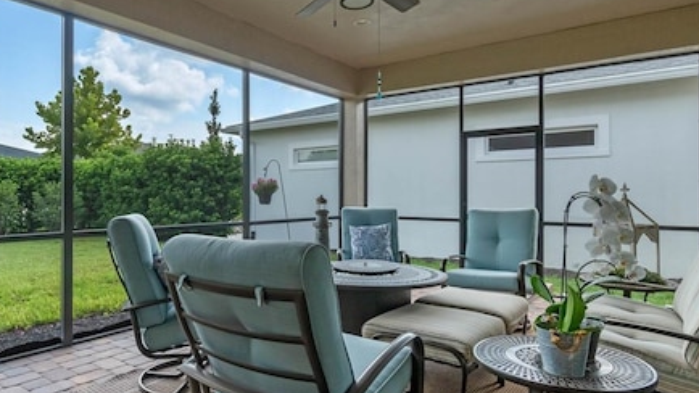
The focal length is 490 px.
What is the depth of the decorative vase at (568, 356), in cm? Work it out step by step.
Edges: (535, 339), (591, 339)
Physical span ≈ 20.7 cm
Apparent span = 591 - 535 = 56 px
Depth = focal length × physical span / apparent span = 490 × 20.7 / 56 = 181.1 cm
